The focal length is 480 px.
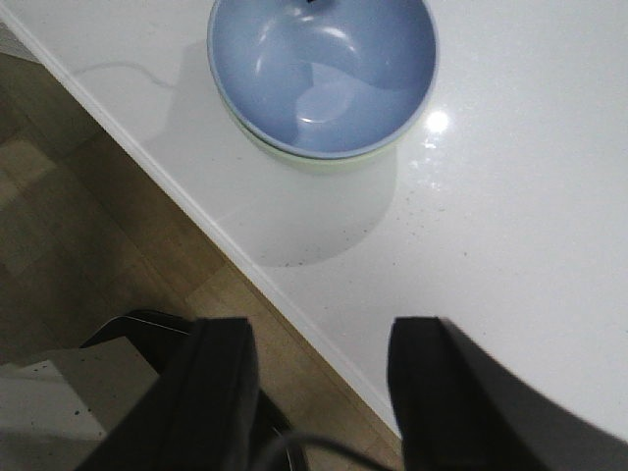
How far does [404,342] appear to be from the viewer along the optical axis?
0.326 feet

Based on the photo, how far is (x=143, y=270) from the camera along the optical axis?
50.56 inches

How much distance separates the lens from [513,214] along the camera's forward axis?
32.4 cm

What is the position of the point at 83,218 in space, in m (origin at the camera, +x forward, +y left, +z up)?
(1.342, 0.626, 0.016)

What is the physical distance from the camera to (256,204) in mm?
333

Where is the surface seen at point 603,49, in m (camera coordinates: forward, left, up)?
(0.364, -0.219, 0.130)

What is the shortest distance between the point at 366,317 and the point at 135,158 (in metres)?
0.198

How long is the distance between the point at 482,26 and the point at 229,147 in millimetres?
215

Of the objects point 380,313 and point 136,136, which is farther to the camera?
point 136,136

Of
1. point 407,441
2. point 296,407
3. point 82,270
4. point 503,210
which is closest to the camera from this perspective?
point 407,441

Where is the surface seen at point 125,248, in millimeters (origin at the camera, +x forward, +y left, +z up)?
(1307, 500, -66)

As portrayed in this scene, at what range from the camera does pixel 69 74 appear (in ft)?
1.220

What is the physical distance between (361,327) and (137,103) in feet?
0.754

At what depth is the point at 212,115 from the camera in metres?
0.357

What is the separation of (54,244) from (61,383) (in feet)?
2.433

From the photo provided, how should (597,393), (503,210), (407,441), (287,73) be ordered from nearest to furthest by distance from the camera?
(407,441), (597,393), (503,210), (287,73)

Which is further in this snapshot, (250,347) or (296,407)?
(296,407)

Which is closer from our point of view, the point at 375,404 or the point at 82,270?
the point at 375,404

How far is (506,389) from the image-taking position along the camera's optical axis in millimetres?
81

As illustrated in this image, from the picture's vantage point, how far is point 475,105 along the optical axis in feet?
1.156

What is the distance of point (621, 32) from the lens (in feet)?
1.208

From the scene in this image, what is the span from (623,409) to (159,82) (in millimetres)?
376

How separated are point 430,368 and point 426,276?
227 mm
